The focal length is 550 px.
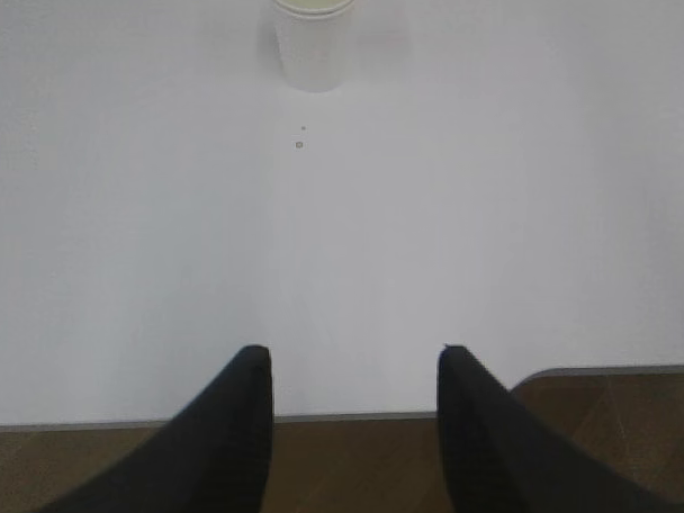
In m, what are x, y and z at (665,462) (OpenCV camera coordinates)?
(0.602, 0.384, 1.046)

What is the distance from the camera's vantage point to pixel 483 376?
10.3 centimetres

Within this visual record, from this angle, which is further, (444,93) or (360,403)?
(444,93)

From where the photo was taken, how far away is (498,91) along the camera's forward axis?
47.4cm

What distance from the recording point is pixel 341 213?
1.351 feet

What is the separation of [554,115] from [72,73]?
0.407 m

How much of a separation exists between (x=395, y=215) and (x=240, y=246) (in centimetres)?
11.6

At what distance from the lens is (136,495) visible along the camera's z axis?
0.225 ft

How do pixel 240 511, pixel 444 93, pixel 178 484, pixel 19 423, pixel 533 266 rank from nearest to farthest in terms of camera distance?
pixel 178 484, pixel 240 511, pixel 19 423, pixel 533 266, pixel 444 93

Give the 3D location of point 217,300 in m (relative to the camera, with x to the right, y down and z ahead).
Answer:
(-0.084, 0.030, 0.376)

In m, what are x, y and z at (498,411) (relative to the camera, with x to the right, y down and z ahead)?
(0.025, 0.025, 0.090)

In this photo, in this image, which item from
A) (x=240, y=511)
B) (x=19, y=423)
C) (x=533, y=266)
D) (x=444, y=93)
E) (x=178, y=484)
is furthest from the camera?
(x=444, y=93)

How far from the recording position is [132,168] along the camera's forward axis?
42.6cm

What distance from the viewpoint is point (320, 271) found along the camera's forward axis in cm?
38.9

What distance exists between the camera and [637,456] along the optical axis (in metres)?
1.050

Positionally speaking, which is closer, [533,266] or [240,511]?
[240,511]

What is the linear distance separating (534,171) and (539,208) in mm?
35

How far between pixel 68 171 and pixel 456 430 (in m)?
0.405

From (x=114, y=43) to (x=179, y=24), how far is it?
6.0 cm

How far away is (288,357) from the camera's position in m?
0.359

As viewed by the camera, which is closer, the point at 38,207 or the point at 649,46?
the point at 38,207

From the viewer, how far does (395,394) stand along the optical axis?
1.145ft

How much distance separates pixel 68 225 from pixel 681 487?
112.4cm
